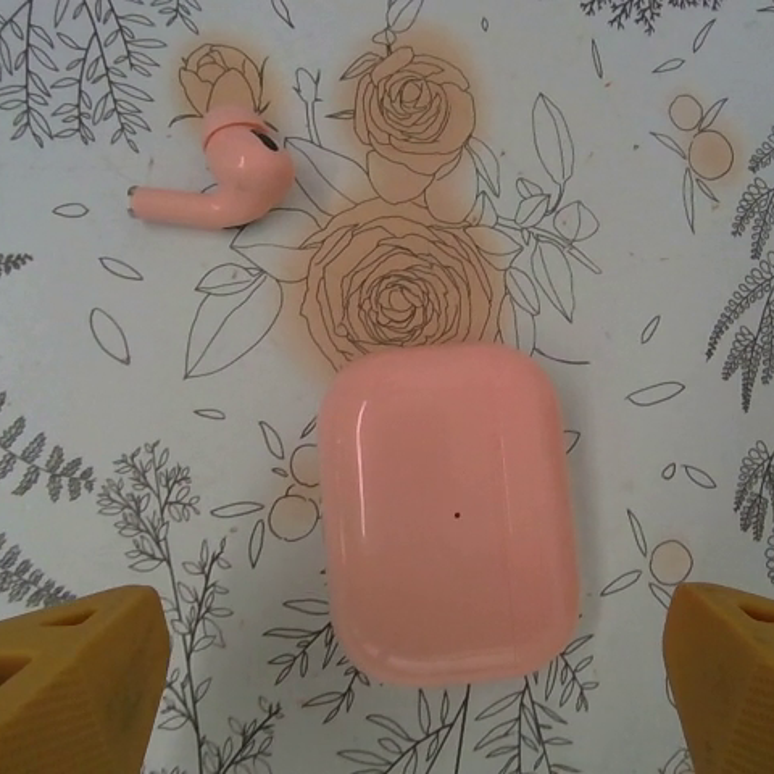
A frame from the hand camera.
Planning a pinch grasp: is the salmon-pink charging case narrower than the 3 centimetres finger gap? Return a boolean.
False

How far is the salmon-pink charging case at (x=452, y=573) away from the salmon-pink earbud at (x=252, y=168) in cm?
Roughly 8.0 centimetres.

